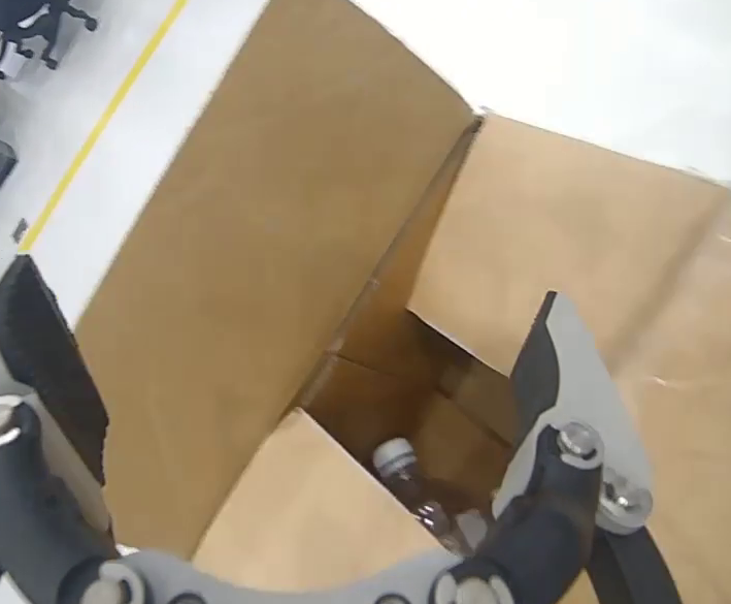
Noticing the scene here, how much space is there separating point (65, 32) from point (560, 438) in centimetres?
361.5

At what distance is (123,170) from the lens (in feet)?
6.386

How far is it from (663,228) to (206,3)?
2.347 metres

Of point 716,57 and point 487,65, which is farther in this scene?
point 487,65

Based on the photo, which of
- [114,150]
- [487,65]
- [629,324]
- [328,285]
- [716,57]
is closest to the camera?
[629,324]

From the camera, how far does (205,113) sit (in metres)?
0.208

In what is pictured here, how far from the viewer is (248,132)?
8.64 inches

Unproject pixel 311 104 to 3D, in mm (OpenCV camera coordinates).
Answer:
(-25, -94, 229)

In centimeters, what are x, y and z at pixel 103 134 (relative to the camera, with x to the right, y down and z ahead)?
(-121.9, -78.1, 211.5)

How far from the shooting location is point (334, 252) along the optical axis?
26.2 cm

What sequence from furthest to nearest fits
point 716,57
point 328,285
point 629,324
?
point 716,57
point 328,285
point 629,324

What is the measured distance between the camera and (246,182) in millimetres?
226

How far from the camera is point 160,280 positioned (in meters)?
0.221

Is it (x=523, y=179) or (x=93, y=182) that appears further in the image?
(x=93, y=182)

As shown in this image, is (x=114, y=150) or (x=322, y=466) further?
(x=114, y=150)

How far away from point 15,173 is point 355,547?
307.0 centimetres

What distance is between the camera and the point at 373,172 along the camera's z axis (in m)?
0.256

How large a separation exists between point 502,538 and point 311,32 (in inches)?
8.52

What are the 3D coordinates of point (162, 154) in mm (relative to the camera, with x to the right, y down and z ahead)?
(-802, -585, 1840)

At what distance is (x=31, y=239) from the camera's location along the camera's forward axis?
2.163 metres

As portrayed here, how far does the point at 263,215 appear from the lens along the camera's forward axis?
0.236 m

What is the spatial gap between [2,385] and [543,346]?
0.110 meters

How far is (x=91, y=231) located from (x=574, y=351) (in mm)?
2196
